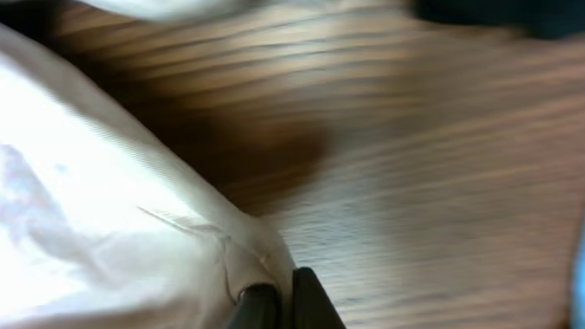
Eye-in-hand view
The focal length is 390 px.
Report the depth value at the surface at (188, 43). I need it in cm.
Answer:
The depth is 16.7 centimetres.
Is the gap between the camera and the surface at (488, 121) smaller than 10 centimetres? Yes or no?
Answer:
No
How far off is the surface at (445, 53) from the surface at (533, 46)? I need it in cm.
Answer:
Around 3.2 centimetres, point to point.
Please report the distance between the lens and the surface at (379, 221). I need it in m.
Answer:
About 0.185 metres from the camera.
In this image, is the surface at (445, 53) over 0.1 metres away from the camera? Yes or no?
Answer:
Yes
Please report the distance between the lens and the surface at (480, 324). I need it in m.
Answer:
It's roughly 0.197 metres from the lens.
